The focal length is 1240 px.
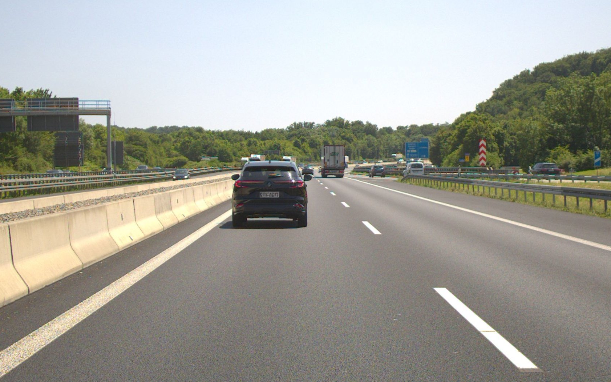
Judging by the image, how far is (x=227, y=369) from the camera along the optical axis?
9.14 meters

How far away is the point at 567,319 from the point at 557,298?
197 centimetres

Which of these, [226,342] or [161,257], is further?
[161,257]

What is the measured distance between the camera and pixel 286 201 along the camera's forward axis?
28.1m

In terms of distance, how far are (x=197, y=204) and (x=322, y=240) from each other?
11.8 metres

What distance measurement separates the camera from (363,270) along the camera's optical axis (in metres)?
17.5

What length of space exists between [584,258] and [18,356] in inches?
470

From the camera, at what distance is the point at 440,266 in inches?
716

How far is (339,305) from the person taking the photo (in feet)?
43.5

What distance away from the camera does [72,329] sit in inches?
445

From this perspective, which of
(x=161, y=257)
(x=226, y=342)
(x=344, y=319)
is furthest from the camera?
(x=161, y=257)

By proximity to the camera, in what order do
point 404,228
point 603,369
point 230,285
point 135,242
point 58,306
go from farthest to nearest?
point 404,228 → point 135,242 → point 230,285 → point 58,306 → point 603,369

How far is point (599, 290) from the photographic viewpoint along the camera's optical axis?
48.7ft

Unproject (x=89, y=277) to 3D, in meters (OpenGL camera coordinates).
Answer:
(-2.82, -1.12, -16.27)

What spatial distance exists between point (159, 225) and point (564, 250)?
883 centimetres

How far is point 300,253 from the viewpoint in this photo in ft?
67.6

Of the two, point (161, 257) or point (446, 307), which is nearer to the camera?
point (446, 307)

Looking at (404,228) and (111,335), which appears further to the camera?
(404,228)

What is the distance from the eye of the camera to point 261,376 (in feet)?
28.8

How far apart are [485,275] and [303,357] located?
746cm

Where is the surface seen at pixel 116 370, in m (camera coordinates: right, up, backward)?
(-1.36, -1.29, -9.00)

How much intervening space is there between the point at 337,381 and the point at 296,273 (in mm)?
8292

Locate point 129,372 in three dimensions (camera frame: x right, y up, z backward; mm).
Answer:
(-1264, -1292, -8951)
